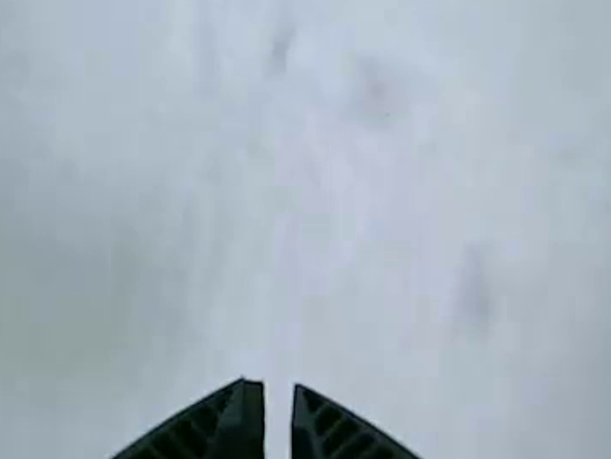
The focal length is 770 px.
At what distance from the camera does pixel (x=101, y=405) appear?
187 mm

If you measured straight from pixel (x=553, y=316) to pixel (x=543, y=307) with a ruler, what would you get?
3 mm

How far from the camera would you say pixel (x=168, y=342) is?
188 mm

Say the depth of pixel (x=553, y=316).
181 mm

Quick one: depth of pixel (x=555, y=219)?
186 mm

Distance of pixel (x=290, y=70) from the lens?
199 mm

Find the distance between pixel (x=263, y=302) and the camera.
188 mm

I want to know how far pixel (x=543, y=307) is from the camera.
182 mm

